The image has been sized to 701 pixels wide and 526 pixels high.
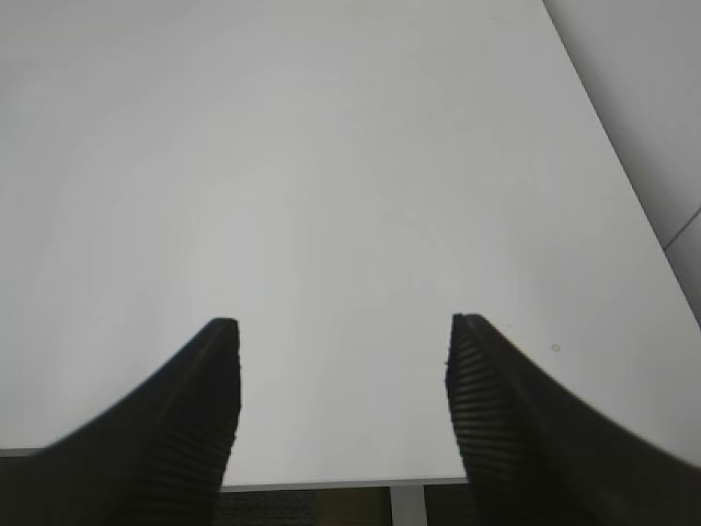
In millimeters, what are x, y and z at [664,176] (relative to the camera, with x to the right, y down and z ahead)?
(282, -60, 492)

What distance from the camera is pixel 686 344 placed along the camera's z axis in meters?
0.401

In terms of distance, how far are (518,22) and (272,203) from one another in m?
0.397

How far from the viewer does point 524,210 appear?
46.4 cm

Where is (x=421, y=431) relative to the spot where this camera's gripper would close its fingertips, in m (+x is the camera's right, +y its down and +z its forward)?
(0.045, 0.095, 0.225)

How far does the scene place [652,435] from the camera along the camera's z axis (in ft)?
1.175

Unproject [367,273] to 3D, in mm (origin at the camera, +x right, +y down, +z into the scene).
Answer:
(11, 23, 413)

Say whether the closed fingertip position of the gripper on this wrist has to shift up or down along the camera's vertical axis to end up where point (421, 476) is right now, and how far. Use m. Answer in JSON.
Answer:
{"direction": "down", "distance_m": 0.117}

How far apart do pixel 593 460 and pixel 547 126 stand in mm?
513

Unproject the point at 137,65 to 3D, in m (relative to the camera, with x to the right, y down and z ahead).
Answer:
(-0.212, -0.175, 0.531)

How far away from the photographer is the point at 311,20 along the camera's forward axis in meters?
0.604

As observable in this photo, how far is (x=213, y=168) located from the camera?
462 mm

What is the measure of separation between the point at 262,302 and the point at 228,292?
0.087ft

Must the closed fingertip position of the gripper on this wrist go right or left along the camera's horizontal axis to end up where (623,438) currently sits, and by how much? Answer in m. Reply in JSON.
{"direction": "right", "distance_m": 0.038}

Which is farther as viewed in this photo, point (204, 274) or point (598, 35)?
point (598, 35)

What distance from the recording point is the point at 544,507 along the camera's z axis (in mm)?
70

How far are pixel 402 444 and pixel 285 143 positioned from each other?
0.279 metres

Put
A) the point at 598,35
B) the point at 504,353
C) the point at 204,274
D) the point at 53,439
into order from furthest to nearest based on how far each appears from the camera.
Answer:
the point at 598,35
the point at 204,274
the point at 53,439
the point at 504,353

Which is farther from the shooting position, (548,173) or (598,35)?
(598,35)

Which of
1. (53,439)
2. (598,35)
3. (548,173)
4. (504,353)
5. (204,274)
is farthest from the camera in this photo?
(598,35)

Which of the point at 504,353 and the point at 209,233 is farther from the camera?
the point at 209,233

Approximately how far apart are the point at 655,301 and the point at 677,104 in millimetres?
180

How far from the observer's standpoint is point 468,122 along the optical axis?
1.727 feet

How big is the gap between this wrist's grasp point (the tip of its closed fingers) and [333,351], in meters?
0.257

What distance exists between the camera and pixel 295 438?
0.337 meters

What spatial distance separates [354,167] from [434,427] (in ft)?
0.766

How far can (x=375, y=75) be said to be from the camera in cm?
55.7
